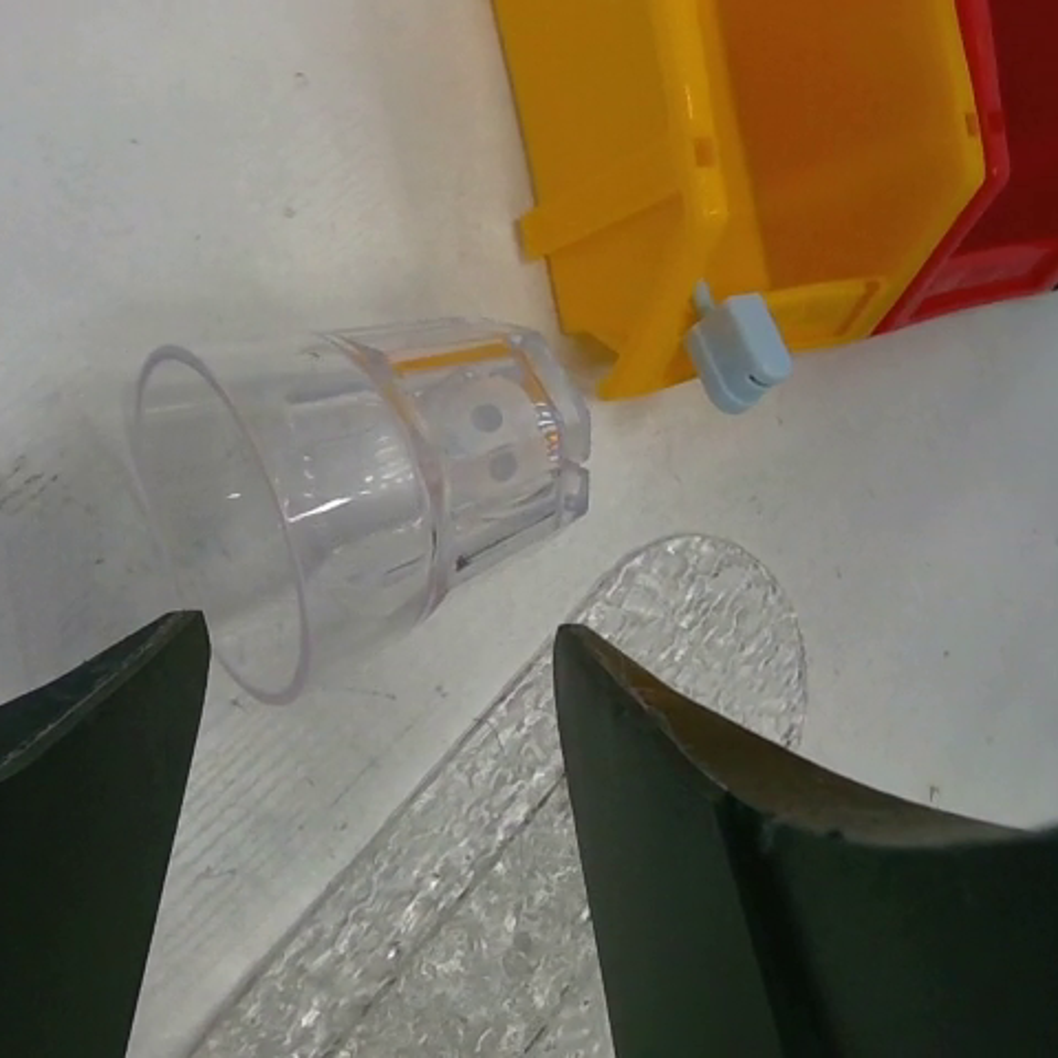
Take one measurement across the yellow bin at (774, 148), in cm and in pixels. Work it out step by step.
Actual size ≈ 13.3 cm
Opposite edges: (539, 201), (982, 150)
Apparent size = sqrt((982 - 539)^2 + (201 - 150)^2) = 446 px
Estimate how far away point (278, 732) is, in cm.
24.6
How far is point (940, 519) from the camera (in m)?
0.38
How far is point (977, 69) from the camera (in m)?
0.26
